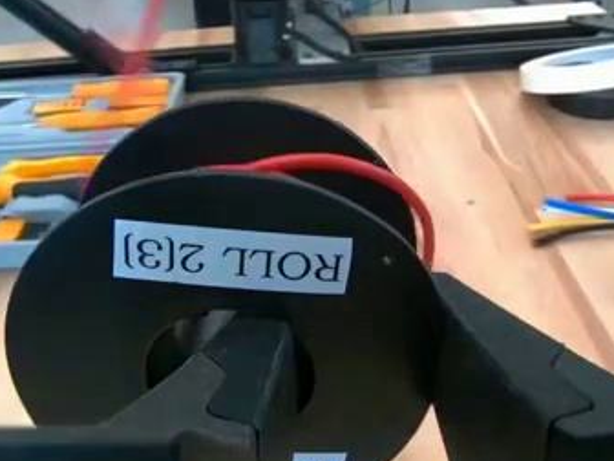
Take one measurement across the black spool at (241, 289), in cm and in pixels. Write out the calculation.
True size ≈ 6.0 cm
Endpoints: (55, 228), (434, 352)
Apparent size = √((434 − 55)² + (352 − 228)²) = 399 px
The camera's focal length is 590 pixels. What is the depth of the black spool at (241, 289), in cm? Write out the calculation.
Distance = focal length × true size ÷ apparent size = 590 × 6.0 ÷ 399 = 8.9 cm
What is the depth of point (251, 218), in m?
0.084
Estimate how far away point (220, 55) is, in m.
0.612
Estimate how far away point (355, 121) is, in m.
0.513
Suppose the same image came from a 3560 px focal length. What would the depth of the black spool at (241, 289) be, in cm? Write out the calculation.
Distance = focal length × true size ÷ apparent size = 3560 × 6.0 ÷ 399 = 53.5 cm
